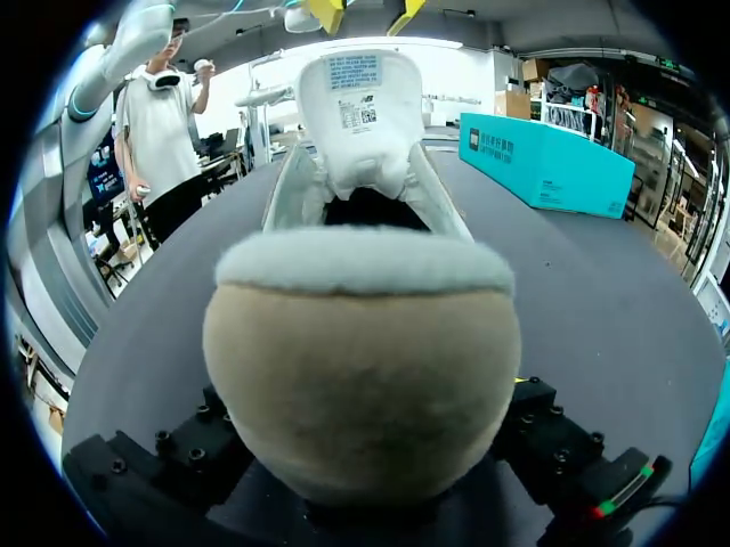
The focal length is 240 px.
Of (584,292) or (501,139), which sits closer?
(584,292)

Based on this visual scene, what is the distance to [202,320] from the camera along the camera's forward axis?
168 mm

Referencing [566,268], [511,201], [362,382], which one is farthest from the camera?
[511,201]

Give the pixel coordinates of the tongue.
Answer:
[359, 108]

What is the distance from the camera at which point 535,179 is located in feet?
0.96

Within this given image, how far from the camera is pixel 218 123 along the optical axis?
2509 millimetres

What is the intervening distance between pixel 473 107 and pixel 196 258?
4289 mm

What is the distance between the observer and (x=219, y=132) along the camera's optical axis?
2617mm

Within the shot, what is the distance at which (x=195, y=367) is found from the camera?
0.13 meters

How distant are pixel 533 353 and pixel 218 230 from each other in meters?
0.42

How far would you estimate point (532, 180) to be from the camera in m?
0.30

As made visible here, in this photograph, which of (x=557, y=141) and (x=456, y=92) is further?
(x=456, y=92)

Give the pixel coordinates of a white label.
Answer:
(351,74)

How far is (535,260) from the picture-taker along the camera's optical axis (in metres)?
0.21

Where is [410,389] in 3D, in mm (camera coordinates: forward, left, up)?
(40, -5, -20)

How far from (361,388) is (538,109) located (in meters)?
4.71

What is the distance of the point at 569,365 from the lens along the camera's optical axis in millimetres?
119

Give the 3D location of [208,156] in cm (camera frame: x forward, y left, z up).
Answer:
(278.2, 283.9, 204.3)

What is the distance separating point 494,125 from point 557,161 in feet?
0.56
